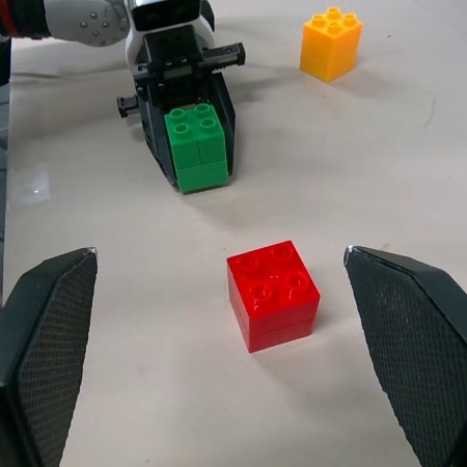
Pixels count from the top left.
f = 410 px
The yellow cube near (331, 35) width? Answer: 1.6 inches
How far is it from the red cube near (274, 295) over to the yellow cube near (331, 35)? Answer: 8.3 inches
